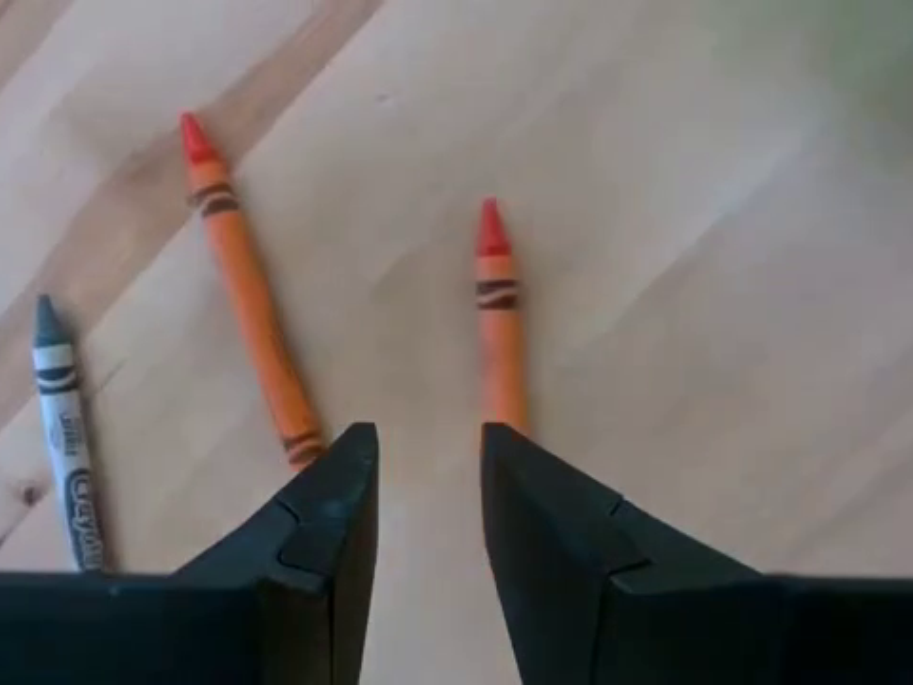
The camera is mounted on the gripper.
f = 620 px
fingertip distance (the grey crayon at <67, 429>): 3.8 in
